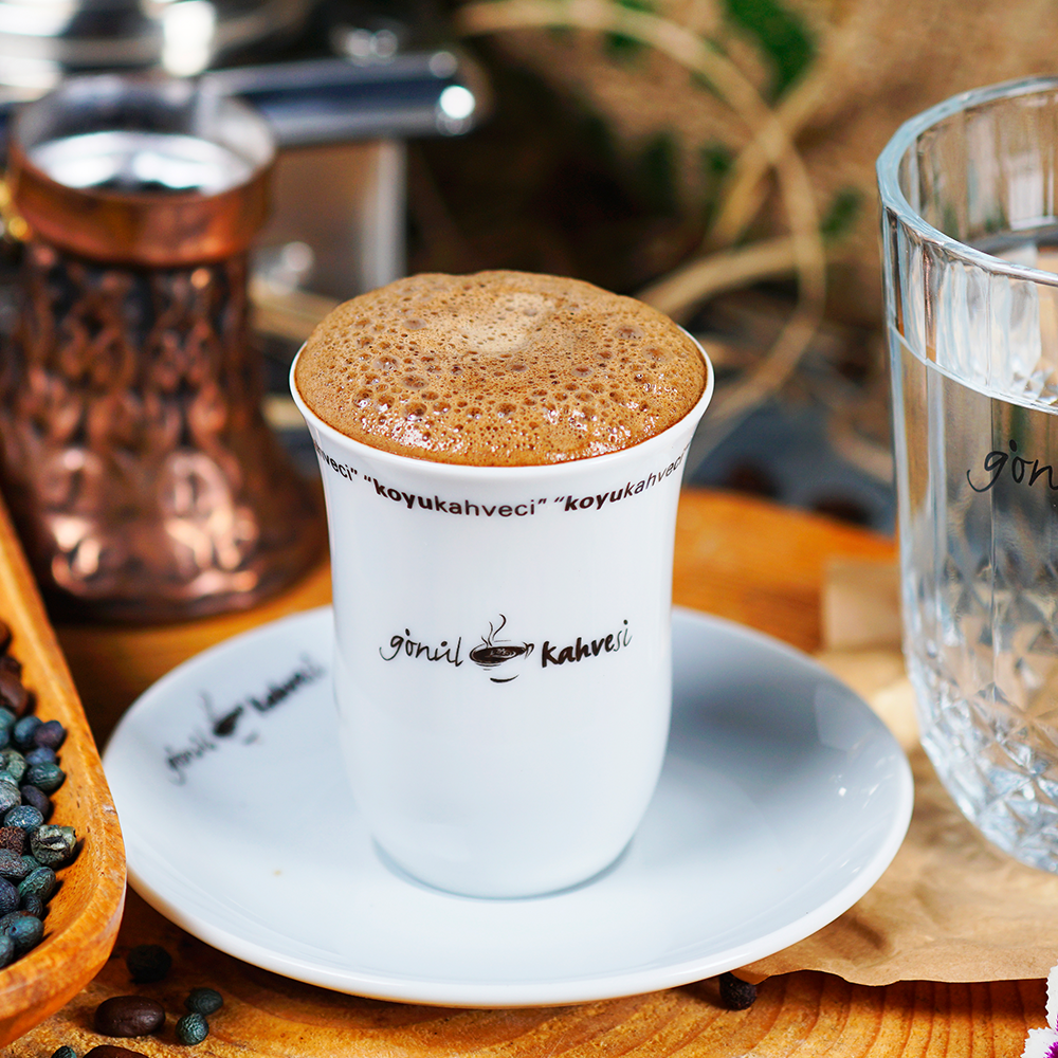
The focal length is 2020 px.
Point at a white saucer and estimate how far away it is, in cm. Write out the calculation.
Location: (383, 932)
Edge pixels: (123, 831), (904, 831)
Apparent span = 904 - 123 = 781 px
Real span ≈ 12.1 cm
Depth = focal length × real span / apparent span = 2020 × 12.1 / 781 = 31.3 cm
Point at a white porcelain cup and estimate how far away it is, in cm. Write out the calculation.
Location: (503, 654)
Edge pixels: (503, 468), (503, 895)
Apparent span = 895 - 468 = 427 px
Real span ≈ 6.2 cm
Depth = focal length × real span / apparent span = 2020 × 6.2 / 427 = 29.3 cm
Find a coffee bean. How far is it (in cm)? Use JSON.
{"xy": [129, 1016], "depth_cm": 28.7}
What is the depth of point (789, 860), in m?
0.307
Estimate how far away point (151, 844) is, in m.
0.302
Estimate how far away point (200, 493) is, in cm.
38.7
